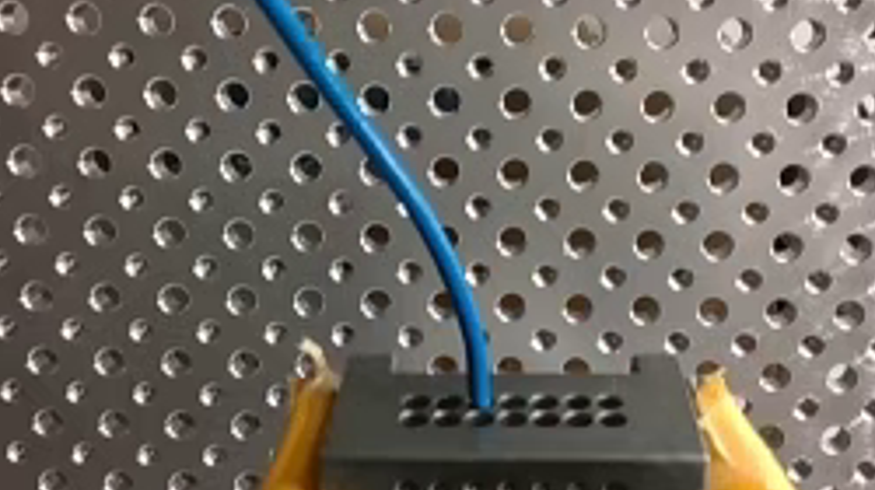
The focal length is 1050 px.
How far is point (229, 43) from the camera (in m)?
0.29
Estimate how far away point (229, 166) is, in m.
0.31
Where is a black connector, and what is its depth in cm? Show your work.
Pixel: (516, 428)
Edge pixels: (327, 441), (701, 441)
Size in pixels = 701 - 327 = 374 px
Physical size ≈ 4.0 cm
Depth = focal length · physical size / size in pixels = 1050 · 4.0 / 374 = 11.2 cm
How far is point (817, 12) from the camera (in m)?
0.29
